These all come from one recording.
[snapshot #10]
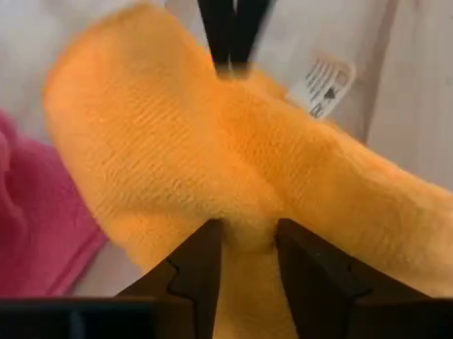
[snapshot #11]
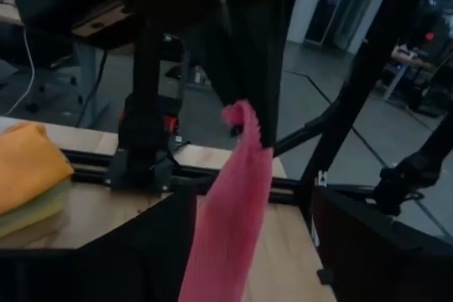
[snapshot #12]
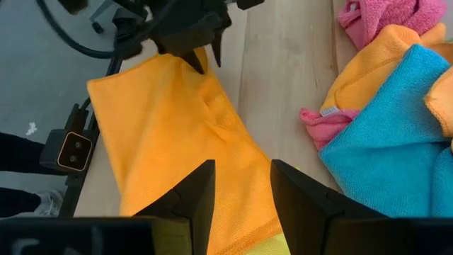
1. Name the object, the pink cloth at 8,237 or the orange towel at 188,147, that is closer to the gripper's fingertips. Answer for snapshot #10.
The orange towel
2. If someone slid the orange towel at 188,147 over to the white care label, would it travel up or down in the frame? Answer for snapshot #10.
Up
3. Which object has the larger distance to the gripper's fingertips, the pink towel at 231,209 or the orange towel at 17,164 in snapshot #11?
The orange towel
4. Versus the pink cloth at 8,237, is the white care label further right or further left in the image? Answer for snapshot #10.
Right
